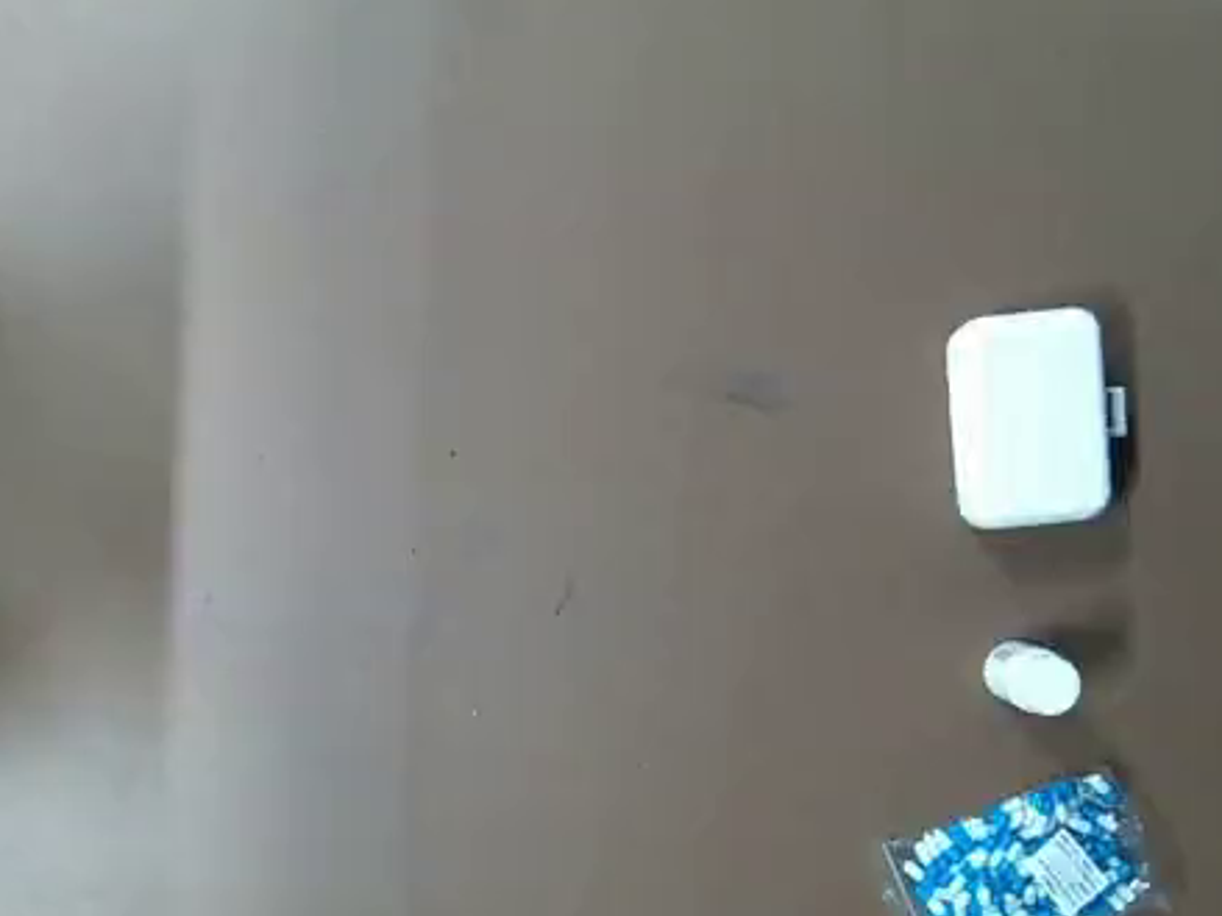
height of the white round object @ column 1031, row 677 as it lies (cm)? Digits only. 5.7
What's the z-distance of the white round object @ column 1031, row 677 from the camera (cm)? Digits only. 54.6
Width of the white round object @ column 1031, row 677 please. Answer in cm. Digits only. 3.4
